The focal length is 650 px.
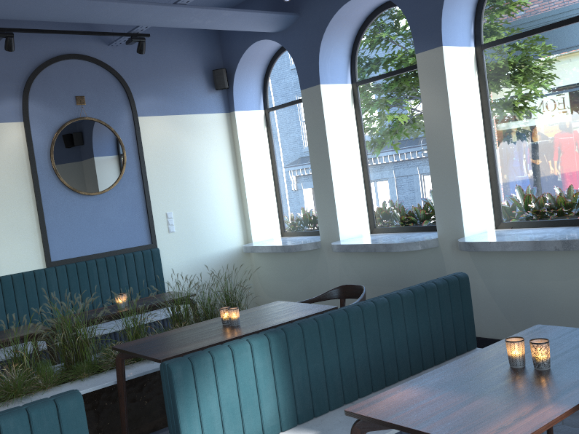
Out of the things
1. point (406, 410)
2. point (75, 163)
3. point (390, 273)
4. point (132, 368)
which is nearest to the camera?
point (406, 410)

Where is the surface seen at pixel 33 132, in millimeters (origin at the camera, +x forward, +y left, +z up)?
(6662, 2668, 875)

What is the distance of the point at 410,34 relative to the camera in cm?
653

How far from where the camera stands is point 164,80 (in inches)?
302

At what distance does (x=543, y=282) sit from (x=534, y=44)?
202cm

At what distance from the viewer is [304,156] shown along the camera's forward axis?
800 cm

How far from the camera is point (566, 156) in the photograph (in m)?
5.47

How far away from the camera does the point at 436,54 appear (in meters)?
5.73

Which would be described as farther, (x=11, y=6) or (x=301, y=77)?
(x=301, y=77)

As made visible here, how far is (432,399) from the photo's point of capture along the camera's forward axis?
2.54 metres

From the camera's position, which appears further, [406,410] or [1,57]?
[1,57]

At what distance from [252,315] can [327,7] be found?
3.54m

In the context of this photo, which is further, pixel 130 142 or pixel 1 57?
pixel 130 142

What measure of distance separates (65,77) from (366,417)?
5685 millimetres

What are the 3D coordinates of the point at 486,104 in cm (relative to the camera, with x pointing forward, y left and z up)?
(597, -179, 102)

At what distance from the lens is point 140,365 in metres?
4.82

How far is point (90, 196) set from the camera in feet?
23.0

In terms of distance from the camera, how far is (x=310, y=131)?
7119 mm

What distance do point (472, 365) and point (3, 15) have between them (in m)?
4.65

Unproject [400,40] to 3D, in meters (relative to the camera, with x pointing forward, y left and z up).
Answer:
(6.64, -1.12, 1.80)

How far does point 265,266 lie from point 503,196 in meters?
3.20

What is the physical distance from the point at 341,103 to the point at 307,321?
4166 millimetres

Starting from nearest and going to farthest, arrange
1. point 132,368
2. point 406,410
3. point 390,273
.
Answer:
point 406,410, point 132,368, point 390,273
